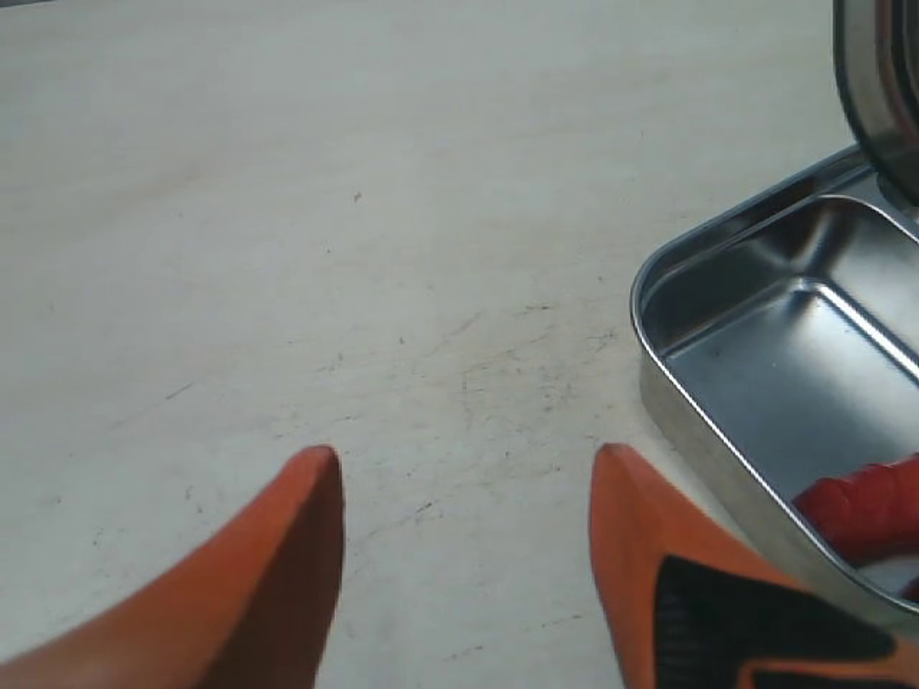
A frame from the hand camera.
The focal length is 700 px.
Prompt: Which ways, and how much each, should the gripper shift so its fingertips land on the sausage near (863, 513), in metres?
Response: right: 0.134, down: 0.074, forward: 0.099

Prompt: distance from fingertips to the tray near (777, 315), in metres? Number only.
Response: 0.246

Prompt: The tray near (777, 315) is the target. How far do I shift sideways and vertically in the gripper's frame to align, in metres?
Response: right: 0.142, down: 0.041

